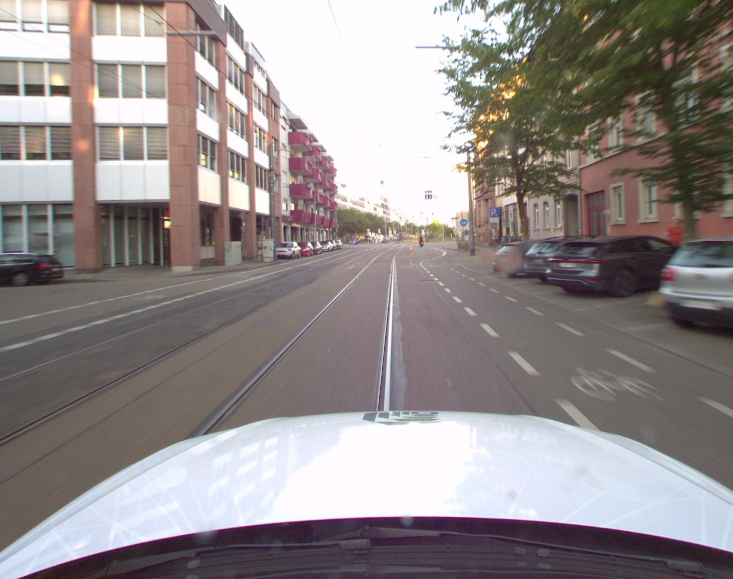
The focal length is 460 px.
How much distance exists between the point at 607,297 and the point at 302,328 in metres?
7.42

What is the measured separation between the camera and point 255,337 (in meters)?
7.50

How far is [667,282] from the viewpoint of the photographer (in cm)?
711

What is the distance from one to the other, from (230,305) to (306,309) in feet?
7.67

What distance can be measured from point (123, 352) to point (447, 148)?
1477cm

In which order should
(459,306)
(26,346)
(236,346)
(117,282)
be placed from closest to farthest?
(236,346) < (26,346) < (459,306) < (117,282)

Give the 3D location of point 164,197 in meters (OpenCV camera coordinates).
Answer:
(-10.90, -5.02, 25.36)

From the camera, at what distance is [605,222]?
22.6 meters

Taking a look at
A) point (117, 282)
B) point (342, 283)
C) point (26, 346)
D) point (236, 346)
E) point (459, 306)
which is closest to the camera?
point (236, 346)

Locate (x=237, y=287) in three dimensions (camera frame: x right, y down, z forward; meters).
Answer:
(-4.44, -0.14, 16.42)

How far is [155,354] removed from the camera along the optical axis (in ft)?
22.1

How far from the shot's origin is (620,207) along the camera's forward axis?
68.9 ft

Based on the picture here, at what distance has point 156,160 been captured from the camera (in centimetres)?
2538

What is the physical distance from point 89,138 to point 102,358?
74.9ft

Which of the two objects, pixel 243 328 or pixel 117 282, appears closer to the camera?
pixel 243 328

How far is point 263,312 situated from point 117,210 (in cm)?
2252

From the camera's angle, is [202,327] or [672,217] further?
[672,217]

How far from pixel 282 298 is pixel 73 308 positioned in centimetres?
517

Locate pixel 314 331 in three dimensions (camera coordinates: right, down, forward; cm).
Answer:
(-84, 66, 781)

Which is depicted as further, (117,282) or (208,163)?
(208,163)

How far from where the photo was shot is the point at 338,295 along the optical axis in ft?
41.6

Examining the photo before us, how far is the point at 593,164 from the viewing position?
22902 millimetres

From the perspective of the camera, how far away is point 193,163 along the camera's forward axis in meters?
25.6
